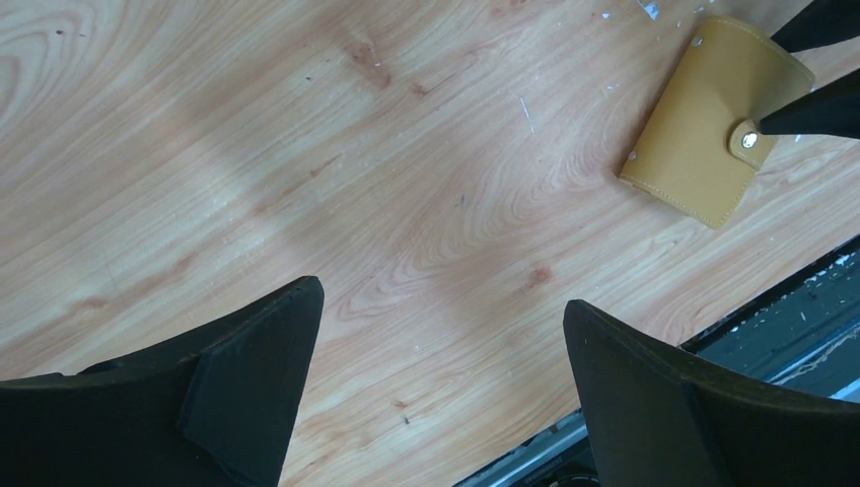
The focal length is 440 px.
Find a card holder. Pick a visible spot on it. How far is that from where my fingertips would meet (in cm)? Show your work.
Where the fingertips would meet: pixel (435, 302), depth: about 14.9 cm
Card holder: pixel (700, 152), depth: about 25.8 cm
Forward = object depth - fingertip depth = 25.8 - 14.9 = 10.9 cm
Right of the fingertips: about 15.7 cm
Down from the fingertips: about -7.5 cm
Total distance = sqrt(forward^2 + right^2 + down^2) = sqrt(10.9^2 + 15.7^2 + (-7.5)^2) = 20.5 cm
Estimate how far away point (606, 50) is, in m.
0.26
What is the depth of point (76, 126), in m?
0.22
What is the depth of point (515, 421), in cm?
32.7
